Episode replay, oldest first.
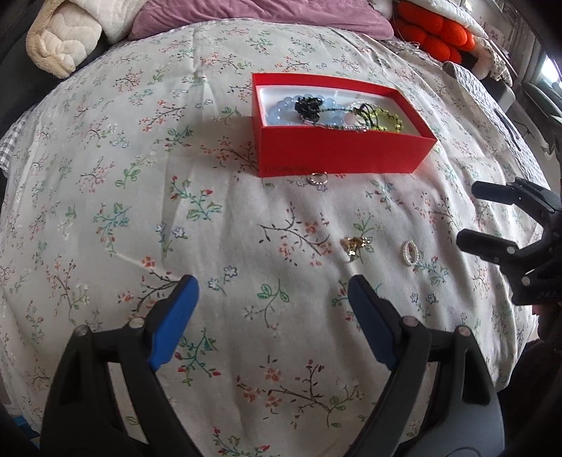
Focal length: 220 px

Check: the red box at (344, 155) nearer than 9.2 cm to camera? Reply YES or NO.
NO
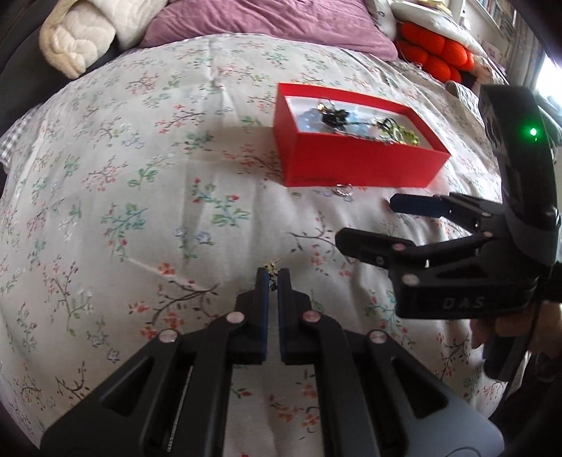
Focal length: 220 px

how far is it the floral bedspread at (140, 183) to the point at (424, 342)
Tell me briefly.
Straight line: 26.7 cm.
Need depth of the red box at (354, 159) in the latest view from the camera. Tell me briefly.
Maybe 16.3 cm.
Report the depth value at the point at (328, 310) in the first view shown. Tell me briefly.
Estimated at 13.9 cm.
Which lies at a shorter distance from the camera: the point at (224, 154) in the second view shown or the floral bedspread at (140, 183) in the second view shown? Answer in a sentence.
The floral bedspread at (140, 183) in the second view shown is closer to the camera.
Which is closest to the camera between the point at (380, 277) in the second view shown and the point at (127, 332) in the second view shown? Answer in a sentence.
The point at (127, 332) in the second view shown sits closer.
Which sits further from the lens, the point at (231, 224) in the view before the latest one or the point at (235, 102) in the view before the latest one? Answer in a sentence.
The point at (235, 102) in the view before the latest one, it's more distant.
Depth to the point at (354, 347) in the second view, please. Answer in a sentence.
It's about 6.4 cm away.
